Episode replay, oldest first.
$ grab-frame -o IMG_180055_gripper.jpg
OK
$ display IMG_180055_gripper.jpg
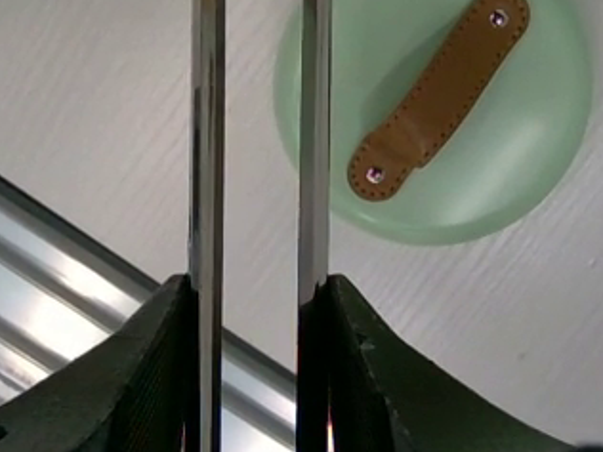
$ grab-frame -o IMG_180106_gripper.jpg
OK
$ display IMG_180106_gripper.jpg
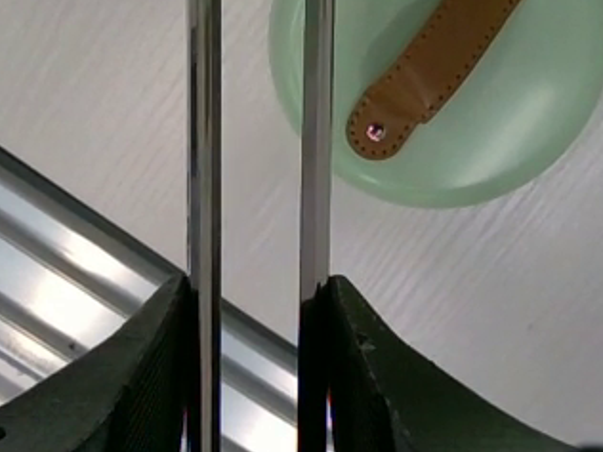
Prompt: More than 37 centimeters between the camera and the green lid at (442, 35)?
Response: no

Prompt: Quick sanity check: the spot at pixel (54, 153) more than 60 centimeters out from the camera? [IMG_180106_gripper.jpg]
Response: no

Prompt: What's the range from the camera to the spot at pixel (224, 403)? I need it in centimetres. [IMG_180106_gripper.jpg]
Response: The camera is 29.6 centimeters from the spot at pixel (224, 403).

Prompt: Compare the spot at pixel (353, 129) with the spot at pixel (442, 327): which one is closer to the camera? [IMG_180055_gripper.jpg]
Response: I'd say the spot at pixel (353, 129).

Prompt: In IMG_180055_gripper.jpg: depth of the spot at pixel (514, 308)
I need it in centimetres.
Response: Around 29.1 centimeters.

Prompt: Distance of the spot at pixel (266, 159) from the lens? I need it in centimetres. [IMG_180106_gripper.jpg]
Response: 26.5 centimeters.

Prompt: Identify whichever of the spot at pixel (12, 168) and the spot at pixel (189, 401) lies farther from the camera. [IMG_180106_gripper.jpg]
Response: The spot at pixel (12, 168) is deeper.

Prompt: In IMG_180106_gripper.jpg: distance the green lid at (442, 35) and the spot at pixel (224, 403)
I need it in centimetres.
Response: Straight line: 16.5 centimeters.

